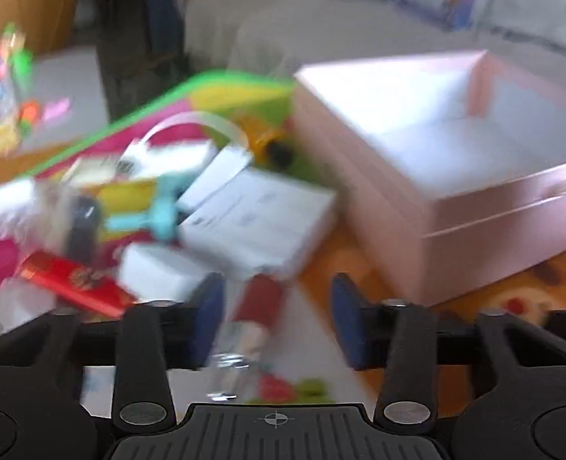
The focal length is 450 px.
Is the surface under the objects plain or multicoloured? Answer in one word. Multicoloured
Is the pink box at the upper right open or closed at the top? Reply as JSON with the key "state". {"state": "open"}
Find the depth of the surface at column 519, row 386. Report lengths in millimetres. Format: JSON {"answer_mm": 65}
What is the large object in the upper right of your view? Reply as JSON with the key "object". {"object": "pink box"}
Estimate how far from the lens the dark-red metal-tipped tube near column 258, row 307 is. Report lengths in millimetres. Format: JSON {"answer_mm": 210}
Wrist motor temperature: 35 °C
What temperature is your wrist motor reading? My wrist motor is reading 35 °C.
